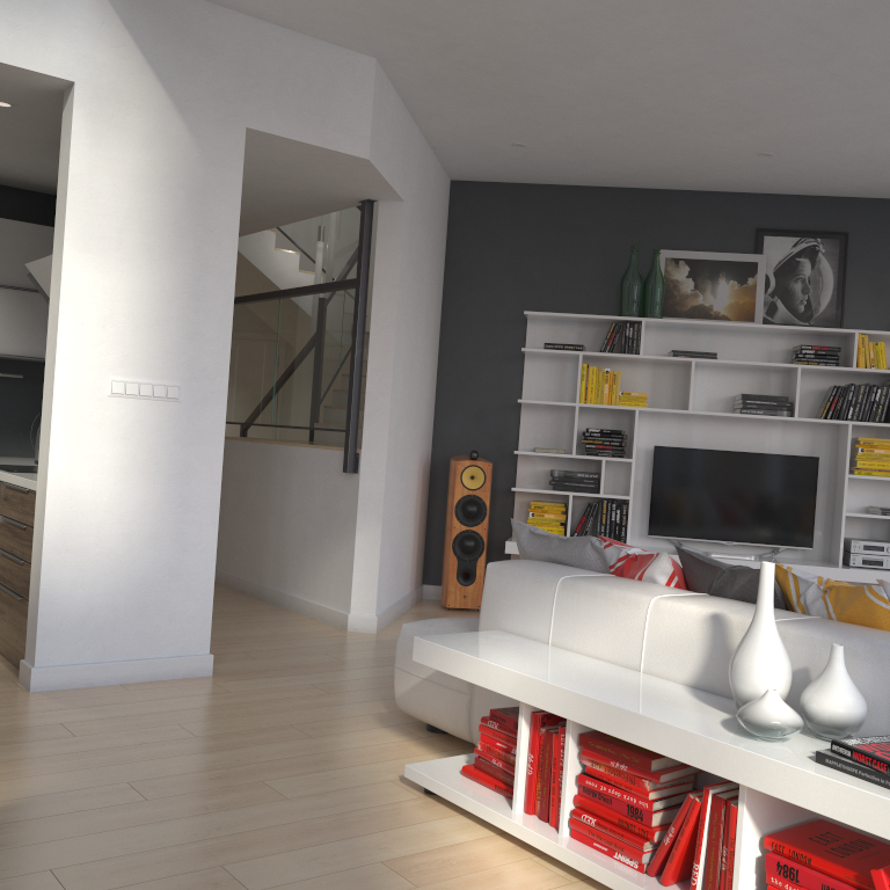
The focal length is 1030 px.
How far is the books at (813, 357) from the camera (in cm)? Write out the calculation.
Opposite edges: (792, 357), (840, 357)
Real span ≈ 31.9 cm
Span in pixels = 840 − 792 = 48 px
Distance = focal length × real span / span in pixels = 1030 × 31.9 / 48 = 684.5 cm
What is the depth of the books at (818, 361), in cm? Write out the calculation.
Opposite edges: (792, 361), (839, 362)
Real span ≈ 31.5 cm
Span in pixels = √((839 − 792)² + (362 − 361)²) = 47 px
Distance = focal length × real span / span in pixels = 1030 × 31.5 / 47 = 690.3 cm
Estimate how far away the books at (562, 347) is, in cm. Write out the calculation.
Opposite edges: (543, 345), (585, 348)
Real span ≈ 28.6 cm
Span in pixels = √((585 − 543)² + (348 − 345)²) = 42 px
Distance = focal length × real span / span in pixels = 1030 × 28.6 / 42 = 701.4 cm
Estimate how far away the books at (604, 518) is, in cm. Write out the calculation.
Opposite edges: (605, 499), (603, 535)
Real span ≈ 25.2 cm
Span in pixels = √((605 − 603)² + (535 − 499)²) = 36 px
Distance = focal length × real span / span in pixels = 1030 × 25.2 / 36 = 721.0 cm
